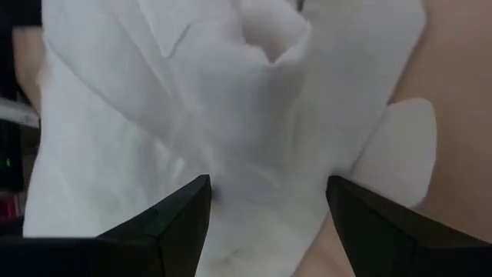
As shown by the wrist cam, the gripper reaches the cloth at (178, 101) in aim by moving up.
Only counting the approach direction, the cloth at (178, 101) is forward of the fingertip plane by 34 millimeters.
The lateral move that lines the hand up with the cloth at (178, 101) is 47 millimeters left.
